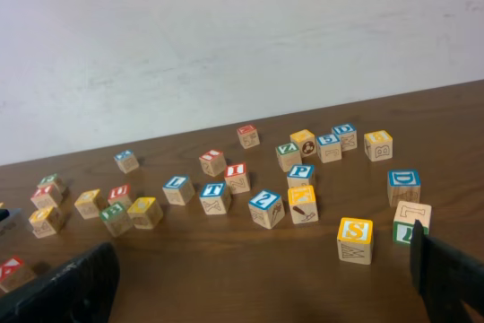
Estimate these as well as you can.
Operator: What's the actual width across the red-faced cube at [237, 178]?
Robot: Around 30 mm.
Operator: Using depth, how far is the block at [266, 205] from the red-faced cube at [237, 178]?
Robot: Around 84 mm.
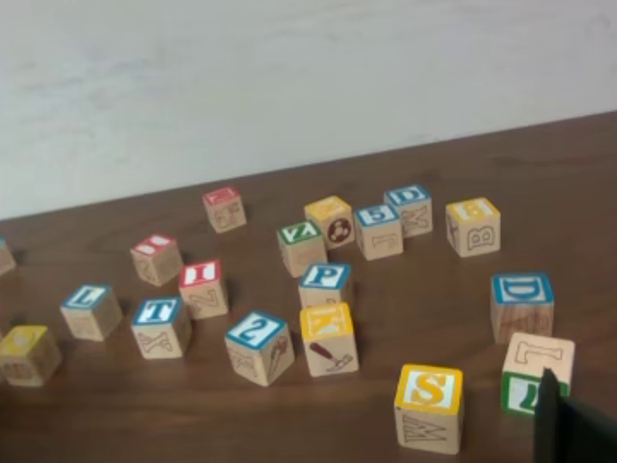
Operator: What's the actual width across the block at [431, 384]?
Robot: Around 31 mm.
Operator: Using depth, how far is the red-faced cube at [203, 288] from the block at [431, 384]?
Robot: Around 181 mm.
